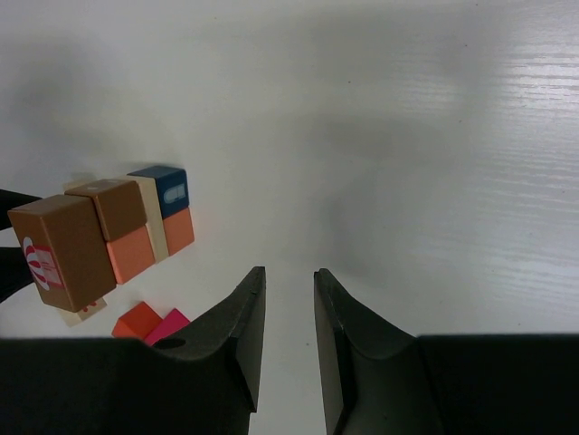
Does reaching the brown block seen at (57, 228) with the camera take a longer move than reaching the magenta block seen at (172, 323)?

no

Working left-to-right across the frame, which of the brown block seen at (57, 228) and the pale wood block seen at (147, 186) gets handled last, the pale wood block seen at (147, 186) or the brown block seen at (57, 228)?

the pale wood block

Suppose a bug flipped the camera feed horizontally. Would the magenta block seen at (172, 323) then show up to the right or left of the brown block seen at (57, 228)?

left

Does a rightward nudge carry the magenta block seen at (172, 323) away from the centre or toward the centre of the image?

toward the centre

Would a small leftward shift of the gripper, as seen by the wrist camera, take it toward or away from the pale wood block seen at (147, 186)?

toward

